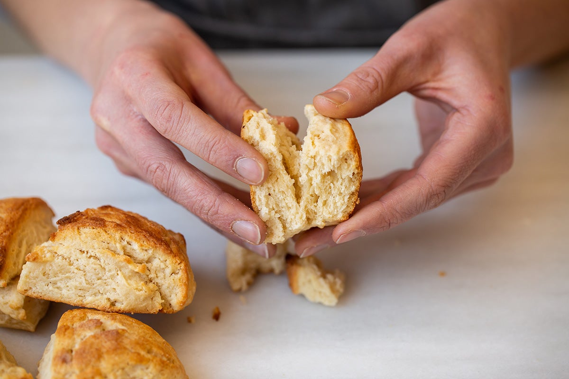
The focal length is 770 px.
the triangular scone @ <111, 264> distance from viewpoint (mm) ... 364
